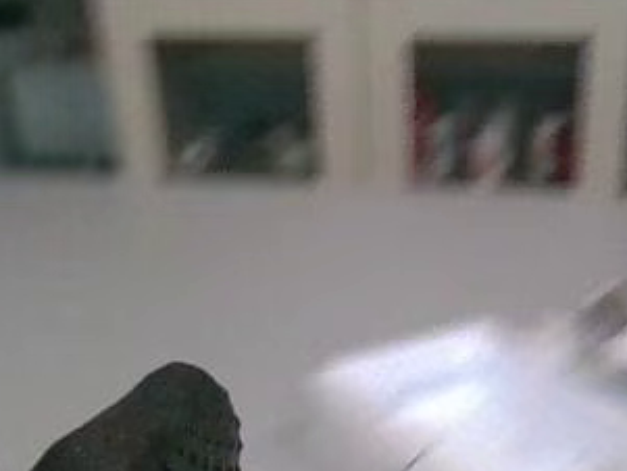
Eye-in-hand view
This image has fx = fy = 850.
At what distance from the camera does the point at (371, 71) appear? 1.156 metres
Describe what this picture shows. A dark, textured rounded tip and a blurry, shiny whitish object are in front of a plain pale surface, with a pale frame and dark openings in the blurred background.
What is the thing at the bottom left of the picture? A dark, textured gripper fingertip
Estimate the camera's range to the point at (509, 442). 0.368 metres
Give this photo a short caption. Close-up view over a pale surface
